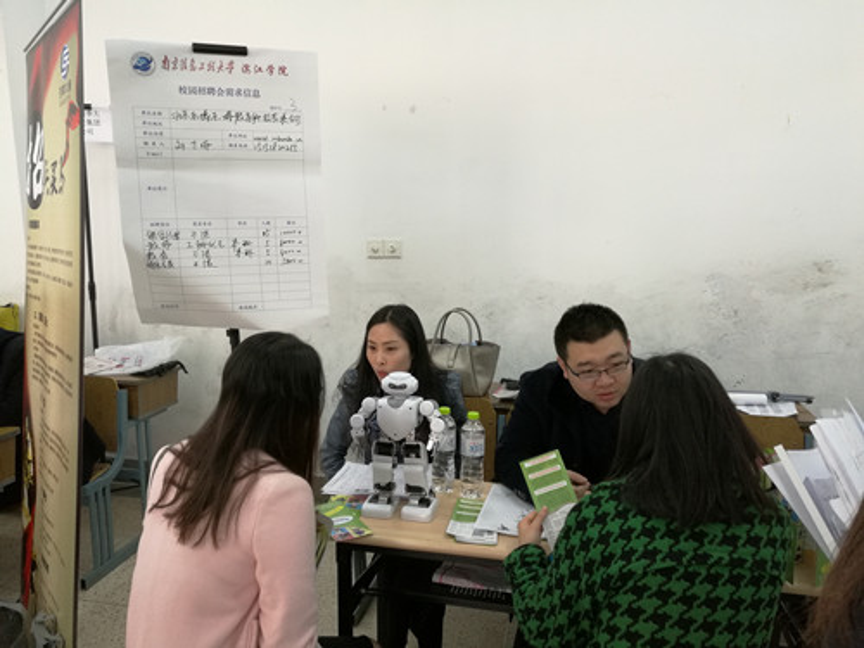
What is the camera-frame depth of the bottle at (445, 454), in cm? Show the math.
Edges: (444, 405), (444, 491)
Actual size across the view ≈ 24.4 cm
Apparent size = 491 − 405 = 86 px
Focal length ≈ 670 px
Distance = focal length × actual size ÷ apparent size = 670 × 24.4 ÷ 86 = 190.1 cm
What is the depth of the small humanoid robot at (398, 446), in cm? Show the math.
Edges: (399, 372), (390, 516)
Actual size across the view ≈ 38.0 cm
Apparent size = √((399 − 390)² + (516 − 372)²) = 144 px
Distance = focal length × actual size ÷ apparent size = 670 × 38.0 ÷ 144 = 176.8 cm
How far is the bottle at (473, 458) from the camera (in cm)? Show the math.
Edges: (473, 410), (471, 495)
Actual size across the view ≈ 23.7 cm
Apparent size = √((473 − 471)² + (495 − 410)²) = 85 px
Distance = focal length × actual size ÷ apparent size = 670 × 23.7 ÷ 85 = 186.8 cm
